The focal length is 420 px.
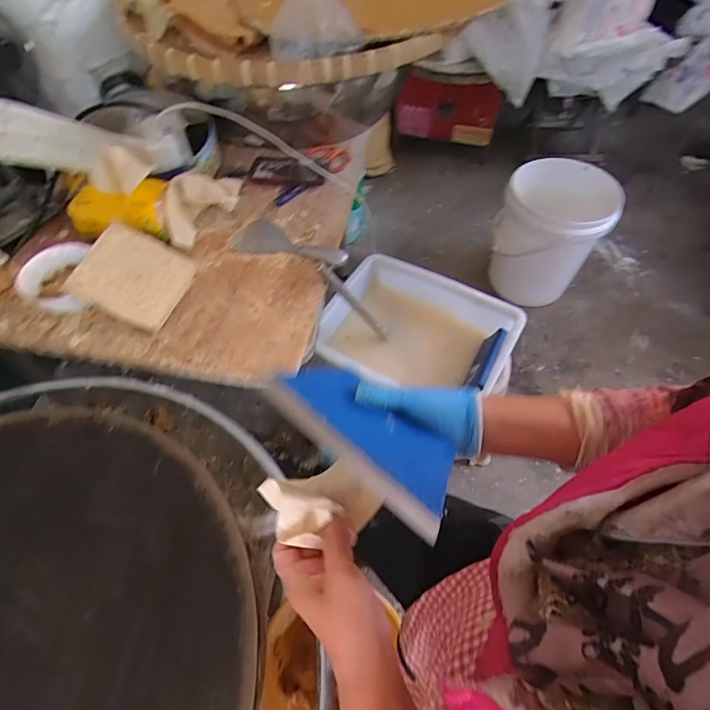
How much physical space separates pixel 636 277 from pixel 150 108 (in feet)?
4.689

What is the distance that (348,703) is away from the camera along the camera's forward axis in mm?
286

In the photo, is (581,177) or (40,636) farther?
(581,177)

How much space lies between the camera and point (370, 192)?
1598 mm

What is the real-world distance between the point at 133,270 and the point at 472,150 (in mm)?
1459

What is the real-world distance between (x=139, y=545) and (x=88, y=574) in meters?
0.055

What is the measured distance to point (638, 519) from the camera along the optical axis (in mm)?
201

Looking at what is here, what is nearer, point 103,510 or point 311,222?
point 103,510

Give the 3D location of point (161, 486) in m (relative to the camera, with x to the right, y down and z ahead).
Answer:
(-0.230, 0.156, 0.500)

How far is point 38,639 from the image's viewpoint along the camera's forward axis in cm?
41.9

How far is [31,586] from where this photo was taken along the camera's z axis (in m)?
0.444

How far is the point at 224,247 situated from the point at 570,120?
1.578 metres

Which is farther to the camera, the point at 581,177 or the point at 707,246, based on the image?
the point at 707,246

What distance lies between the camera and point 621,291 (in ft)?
4.313

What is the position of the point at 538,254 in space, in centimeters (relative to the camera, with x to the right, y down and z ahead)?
(49.3, -26.8, 112.7)

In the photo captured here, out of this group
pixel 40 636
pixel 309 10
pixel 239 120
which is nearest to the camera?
pixel 40 636

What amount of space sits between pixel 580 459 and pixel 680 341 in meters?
1.140

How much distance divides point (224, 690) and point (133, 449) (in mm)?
283

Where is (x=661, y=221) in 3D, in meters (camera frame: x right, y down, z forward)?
(1.036, -0.452, 1.421)

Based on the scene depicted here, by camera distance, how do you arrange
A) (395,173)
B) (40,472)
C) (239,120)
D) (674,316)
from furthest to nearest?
(395,173), (674,316), (239,120), (40,472)

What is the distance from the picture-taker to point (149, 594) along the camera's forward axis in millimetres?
442

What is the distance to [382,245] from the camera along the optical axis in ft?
4.997

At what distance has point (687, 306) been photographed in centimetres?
129.0
